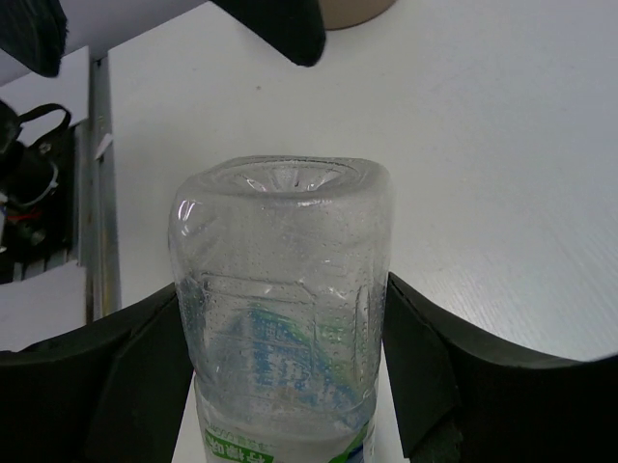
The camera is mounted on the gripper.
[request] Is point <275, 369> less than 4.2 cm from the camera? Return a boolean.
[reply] false
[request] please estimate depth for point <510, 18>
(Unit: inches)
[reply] 16.3 in
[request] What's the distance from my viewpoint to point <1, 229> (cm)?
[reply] 45.0 cm
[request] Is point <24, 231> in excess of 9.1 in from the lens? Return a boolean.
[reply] true
